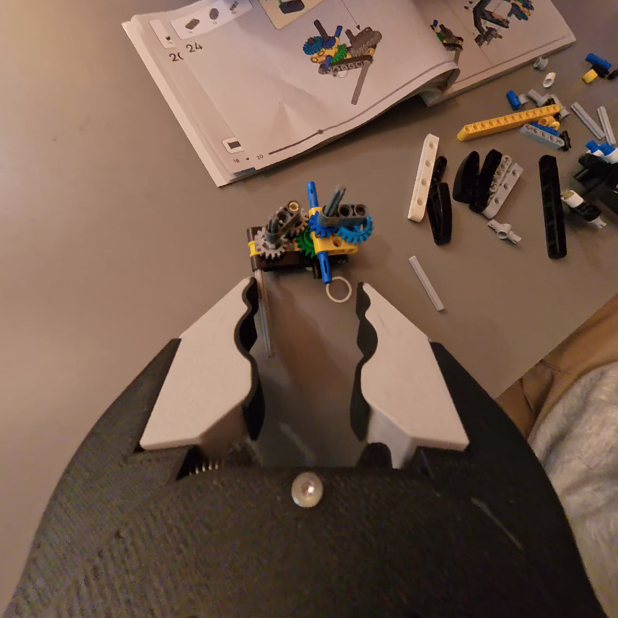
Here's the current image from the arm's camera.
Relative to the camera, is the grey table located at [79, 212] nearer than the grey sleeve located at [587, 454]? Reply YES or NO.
YES
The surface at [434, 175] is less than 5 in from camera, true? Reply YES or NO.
NO
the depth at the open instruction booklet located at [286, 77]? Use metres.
The estimated depth of the open instruction booklet located at [286, 77] from the camera is 0.177 m.
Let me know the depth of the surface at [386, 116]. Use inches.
Looking through the camera, the surface at [386, 116] is about 7.8 in away.
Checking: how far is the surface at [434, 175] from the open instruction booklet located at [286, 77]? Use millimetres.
Going straight from the surface at [434, 175] to the open instruction booklet located at [286, 77] covers 122 mm.
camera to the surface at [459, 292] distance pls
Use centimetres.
Relative to the camera, the surface at [459, 292] sits at a depth of 18.1 cm.
